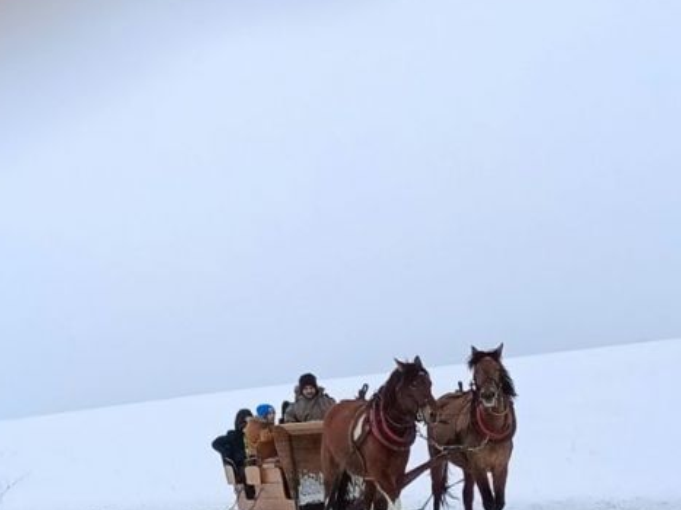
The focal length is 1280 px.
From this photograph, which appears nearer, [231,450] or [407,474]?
[407,474]

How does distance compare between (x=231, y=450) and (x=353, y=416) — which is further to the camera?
(x=231, y=450)

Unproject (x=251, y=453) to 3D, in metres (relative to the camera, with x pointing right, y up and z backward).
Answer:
(-1.10, -2.46, -15.77)

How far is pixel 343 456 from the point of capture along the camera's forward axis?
1414 centimetres

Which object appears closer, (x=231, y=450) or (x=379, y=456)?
(x=379, y=456)

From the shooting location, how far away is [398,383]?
13.3 m

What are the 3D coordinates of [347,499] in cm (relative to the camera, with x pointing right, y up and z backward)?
(9, -289, -1506)

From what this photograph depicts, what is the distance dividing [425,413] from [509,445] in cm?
131

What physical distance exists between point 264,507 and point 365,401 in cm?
235

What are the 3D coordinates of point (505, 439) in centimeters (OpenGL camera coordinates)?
(179, -200, -1382)

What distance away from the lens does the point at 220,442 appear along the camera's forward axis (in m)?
16.7

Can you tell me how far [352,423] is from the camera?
1397 centimetres

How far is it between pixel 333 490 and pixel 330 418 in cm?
84

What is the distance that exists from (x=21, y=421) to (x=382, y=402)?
55.9 m

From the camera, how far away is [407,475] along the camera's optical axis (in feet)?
44.1

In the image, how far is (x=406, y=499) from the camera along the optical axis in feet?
72.0

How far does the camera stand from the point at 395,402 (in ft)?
43.7

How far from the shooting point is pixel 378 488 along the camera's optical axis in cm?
1403

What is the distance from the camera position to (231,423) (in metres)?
43.3

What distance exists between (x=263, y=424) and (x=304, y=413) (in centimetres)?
62

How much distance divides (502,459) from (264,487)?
10.4 feet
